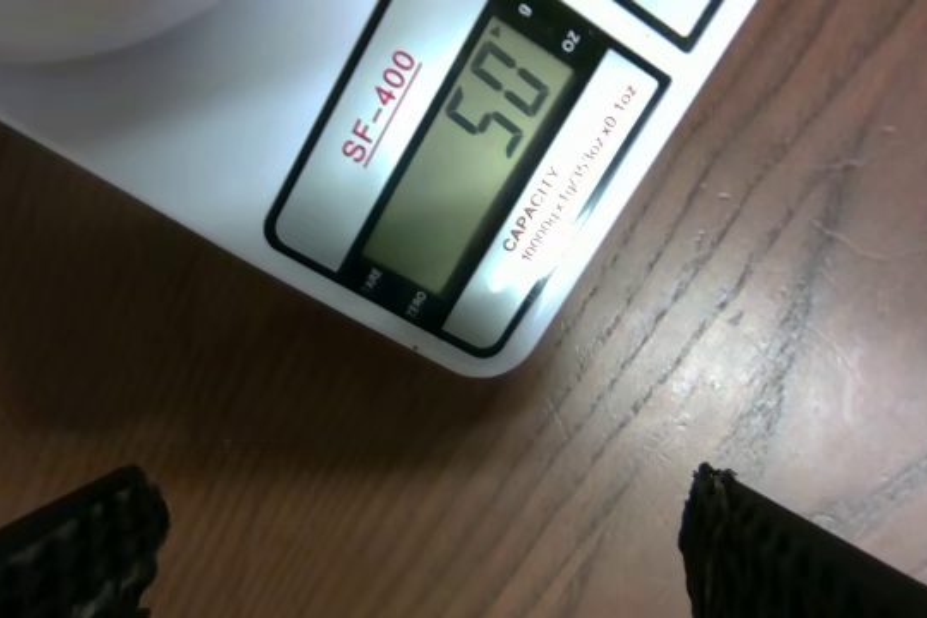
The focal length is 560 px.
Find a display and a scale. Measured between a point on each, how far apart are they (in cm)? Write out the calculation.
Display: at (514, 79), depth ≈ 11.0 cm
Scale: at (402, 145), depth ≈ 11.1 cm
Offset in the image plane ≈ 2.5 cm
Depth offset = 11.1 - 11.0 = 0.1 cm
Distance = sqrt(offset in the image plane^2 + depth offset^2) = sqrt(2.5^2 + 0.1^2) = 2.5 cm
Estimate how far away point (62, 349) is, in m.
0.143
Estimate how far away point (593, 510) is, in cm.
14.7
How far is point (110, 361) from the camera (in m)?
0.144
